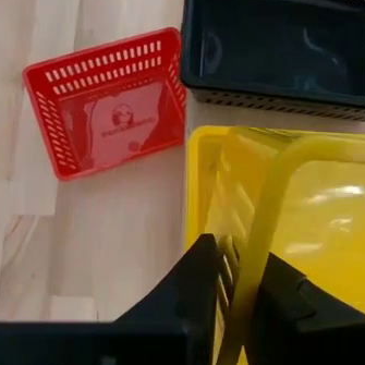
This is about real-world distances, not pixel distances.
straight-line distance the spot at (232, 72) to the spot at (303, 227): 13.3 centimetres
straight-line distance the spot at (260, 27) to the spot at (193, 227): 16.3 centimetres
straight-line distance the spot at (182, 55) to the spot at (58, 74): 20.6 centimetres
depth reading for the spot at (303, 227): 15.2 centimetres
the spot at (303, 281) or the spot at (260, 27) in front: the spot at (303, 281)
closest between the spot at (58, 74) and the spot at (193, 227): the spot at (193, 227)
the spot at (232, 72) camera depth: 24.3 centimetres
